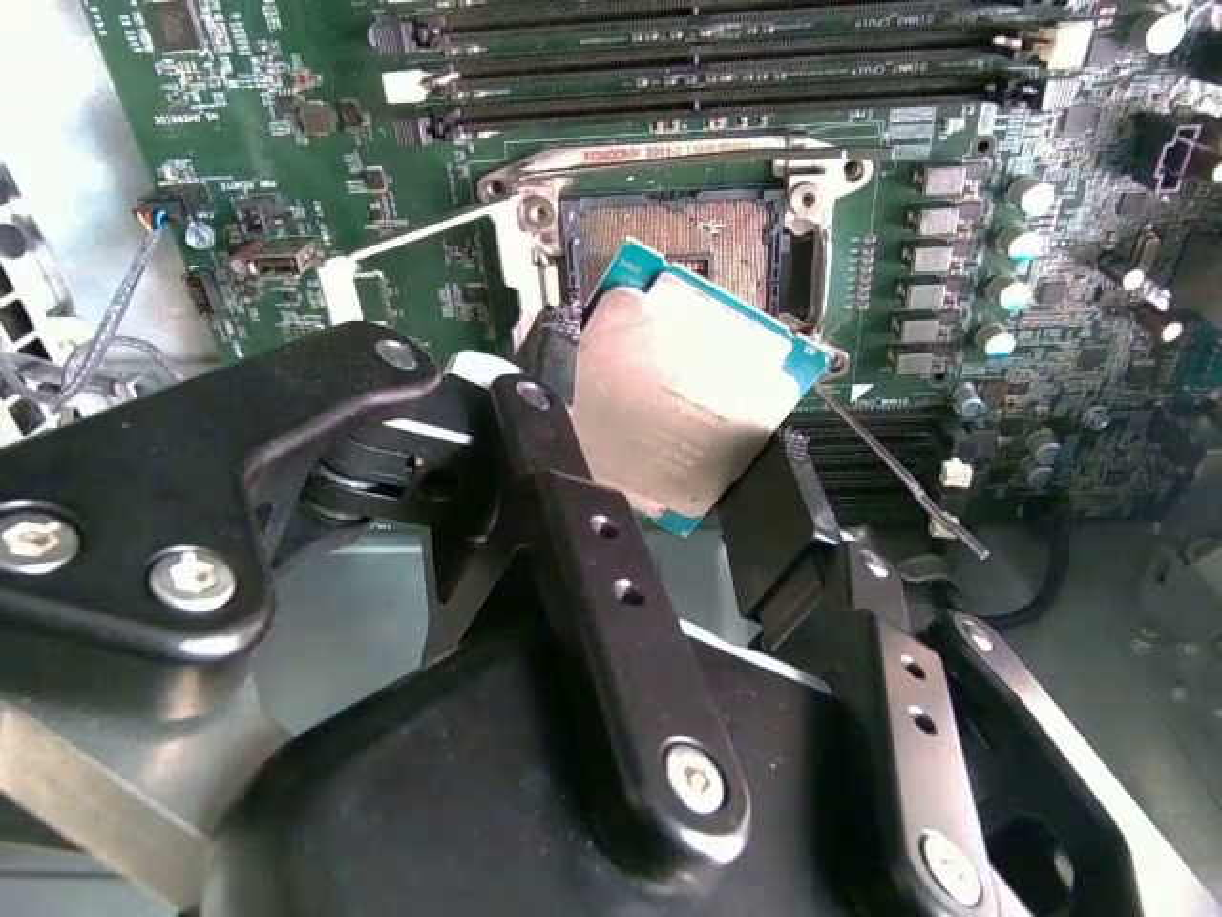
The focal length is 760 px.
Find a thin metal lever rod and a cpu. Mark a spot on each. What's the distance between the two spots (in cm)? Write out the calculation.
Thin metal lever rod: pixel (884, 451), depth: about 22.9 cm
Cpu: pixel (690, 390), depth: about 14.6 cm
Offset in the image plane: about 6.9 cm
Depth offset = 22.9 - 14.6 = 8.3 cm
Distance = sqrt(offset in the image plane^2 + depth offset^2) = sqrt(6.9^2 + 8.3^2) = 10.8 cm
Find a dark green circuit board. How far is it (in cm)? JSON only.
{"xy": [249, 115], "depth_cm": 19.6}
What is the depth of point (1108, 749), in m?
0.188
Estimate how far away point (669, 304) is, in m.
0.137
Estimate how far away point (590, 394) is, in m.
0.147
